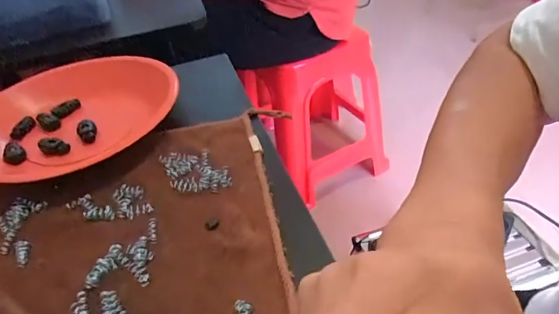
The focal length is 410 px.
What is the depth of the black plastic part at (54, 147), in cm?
36.6
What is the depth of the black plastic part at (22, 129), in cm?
39.8
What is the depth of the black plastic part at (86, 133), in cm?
37.7
